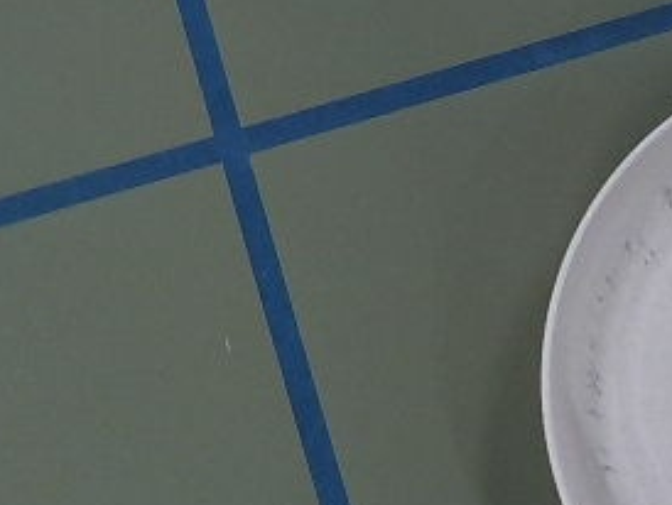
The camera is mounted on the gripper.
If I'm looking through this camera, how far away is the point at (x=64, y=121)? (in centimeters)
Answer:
Roughly 41.2 cm.
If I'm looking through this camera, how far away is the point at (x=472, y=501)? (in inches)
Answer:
Roughly 16.0 in.
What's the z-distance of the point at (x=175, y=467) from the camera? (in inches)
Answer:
Roughly 16.0 in.
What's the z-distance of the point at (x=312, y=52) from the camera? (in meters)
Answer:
Roughly 0.414 m.
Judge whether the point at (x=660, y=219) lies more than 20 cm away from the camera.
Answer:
Yes.
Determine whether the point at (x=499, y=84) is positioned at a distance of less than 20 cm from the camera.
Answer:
No.
